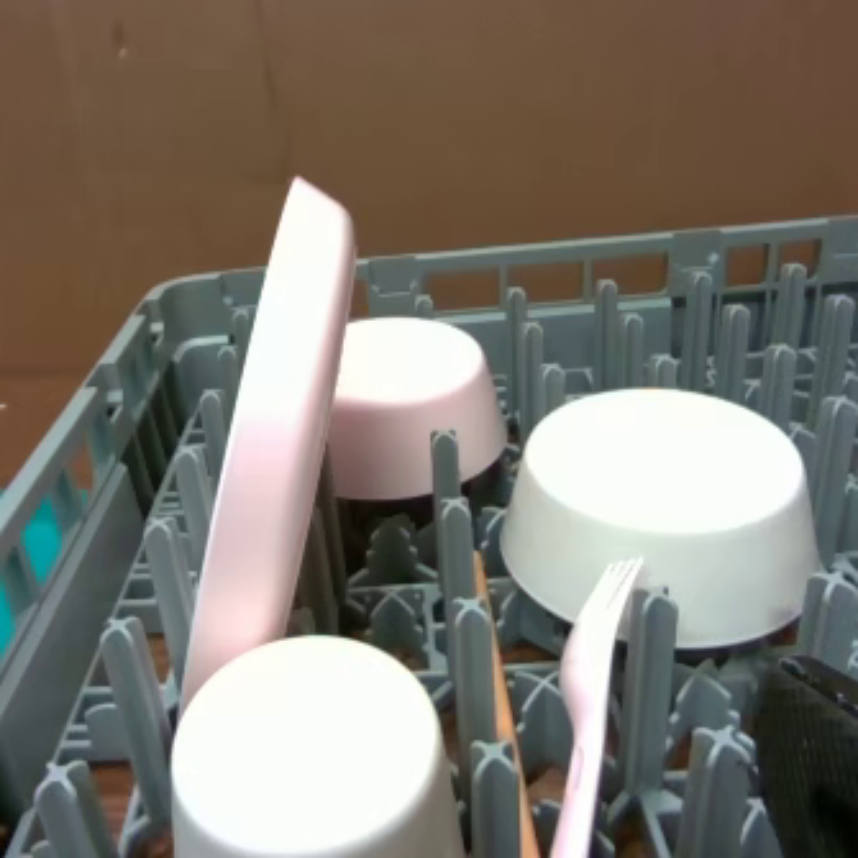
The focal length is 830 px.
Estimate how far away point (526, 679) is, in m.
0.300
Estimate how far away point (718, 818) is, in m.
0.238
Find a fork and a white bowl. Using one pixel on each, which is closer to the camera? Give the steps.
Fork: at (587, 654), depth ≈ 24.3 cm
White bowl: at (662, 477), depth ≈ 28.5 cm
Comparison: 24.3 < 28.5
Closer: fork
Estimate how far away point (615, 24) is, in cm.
51.2
